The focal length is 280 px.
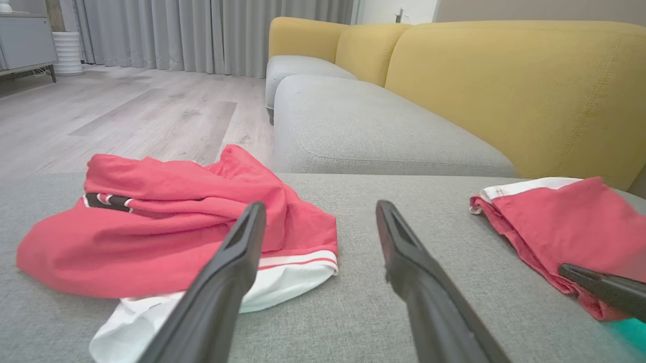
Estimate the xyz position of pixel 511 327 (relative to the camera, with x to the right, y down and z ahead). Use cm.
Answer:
(13.2, 10.3, 19.2)

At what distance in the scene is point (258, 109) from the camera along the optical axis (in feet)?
6.790

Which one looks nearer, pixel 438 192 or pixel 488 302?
pixel 488 302

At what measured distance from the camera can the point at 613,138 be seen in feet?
2.004

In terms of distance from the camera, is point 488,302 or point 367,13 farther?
point 367,13

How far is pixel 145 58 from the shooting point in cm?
305.3

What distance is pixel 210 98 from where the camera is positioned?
7.255 ft

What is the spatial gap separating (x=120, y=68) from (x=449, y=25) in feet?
10.653

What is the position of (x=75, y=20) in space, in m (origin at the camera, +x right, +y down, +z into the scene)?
(-2.544, -1.658, 2.759)

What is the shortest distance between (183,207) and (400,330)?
0.181 metres

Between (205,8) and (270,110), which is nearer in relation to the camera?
(270,110)

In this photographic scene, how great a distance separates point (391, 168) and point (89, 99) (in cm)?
214.7

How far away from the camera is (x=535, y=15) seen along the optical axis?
40.69 inches

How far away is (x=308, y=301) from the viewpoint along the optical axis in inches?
7.60

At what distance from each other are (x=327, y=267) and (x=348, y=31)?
245.3 centimetres

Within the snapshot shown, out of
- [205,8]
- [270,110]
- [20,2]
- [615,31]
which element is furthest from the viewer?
[205,8]

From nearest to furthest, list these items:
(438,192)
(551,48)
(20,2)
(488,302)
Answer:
(488,302) → (438,192) → (551,48) → (20,2)

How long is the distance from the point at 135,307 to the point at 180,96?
2.319 m

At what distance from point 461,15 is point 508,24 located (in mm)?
733

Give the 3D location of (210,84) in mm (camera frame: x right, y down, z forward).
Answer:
(-1068, -918, 2651)

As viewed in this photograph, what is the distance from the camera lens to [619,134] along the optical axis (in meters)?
0.606

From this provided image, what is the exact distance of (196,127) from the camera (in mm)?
1575

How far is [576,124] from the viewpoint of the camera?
2.008 ft
